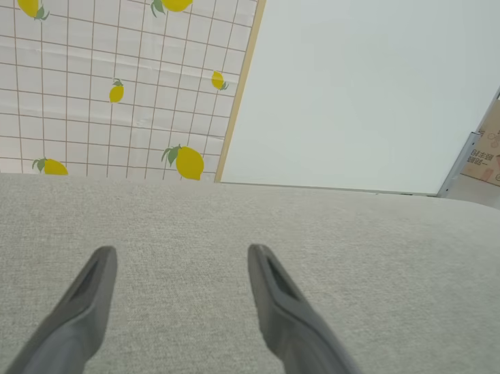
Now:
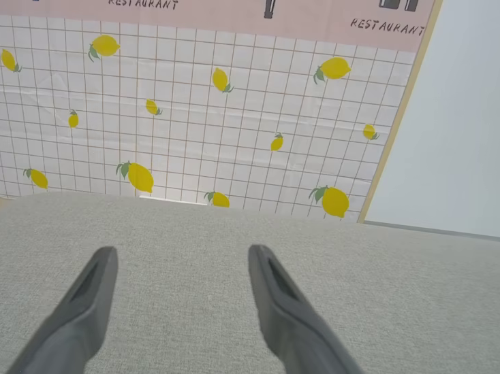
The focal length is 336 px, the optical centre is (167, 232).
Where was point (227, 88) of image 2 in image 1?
[41, 14]
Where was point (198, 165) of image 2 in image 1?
[16, 123]
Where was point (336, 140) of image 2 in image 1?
[183, 90]
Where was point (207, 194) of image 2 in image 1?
[36, 163]
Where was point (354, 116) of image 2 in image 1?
[201, 61]
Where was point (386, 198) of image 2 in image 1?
[237, 158]
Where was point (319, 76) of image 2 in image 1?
[157, 6]
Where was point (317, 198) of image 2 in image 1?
[171, 160]
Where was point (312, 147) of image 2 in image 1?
[158, 99]
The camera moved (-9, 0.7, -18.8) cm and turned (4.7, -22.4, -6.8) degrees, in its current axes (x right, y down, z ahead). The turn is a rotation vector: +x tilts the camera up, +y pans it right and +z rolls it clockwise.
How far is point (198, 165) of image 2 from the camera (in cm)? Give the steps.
Same point in image 1: (16, 123)
Lens distortion: small
Corrected for the turn = (16, 123) rotated by (-4.7, 22.4, 6.8) degrees = (169, 153)
Parallax in x = 169 − 198 = -29 px
Pixels from centre = 169 − 167 = 2 px
Depth = (focal length × move right − pixels from centre × move ahead) / parallax = (336 × (-9) − 2 × (-18.8)) / (-29) = (-3024 − (-37.6)) / (-29) = -2986.4 / (-29) = 103.0 cm
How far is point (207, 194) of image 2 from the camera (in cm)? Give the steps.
Same point in image 1: (36, 163)
Lens distortion: small
Corrected for the turn = (36, 163) rotated by (-4.7, 22.4, 6.8) degrees = (181, 189)
Parallax in x = 181 − 207 = -26 px
Pixels from centre = 181 − 167 = 14 px
Depth = (focal length × move right − pixels from centre × move ahead) / parallax = (336 × (-9) − 14 × (-18.8)) / (-26) = (-3024 − (-263.2)) / (-26) = -2760.8 / (-26) = 106.2 cm
